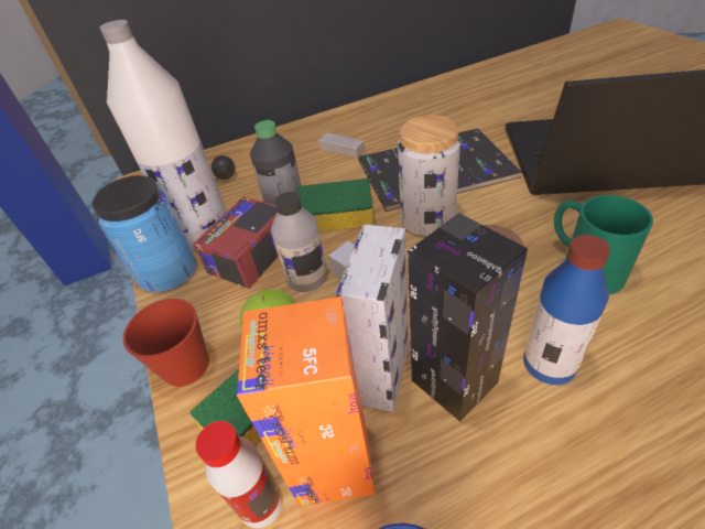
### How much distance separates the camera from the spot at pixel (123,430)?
131.2 centimeters.

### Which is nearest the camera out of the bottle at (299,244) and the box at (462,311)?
The box.

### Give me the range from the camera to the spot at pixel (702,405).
45.5 centimeters.

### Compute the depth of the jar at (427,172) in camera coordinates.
58.8 centimeters.

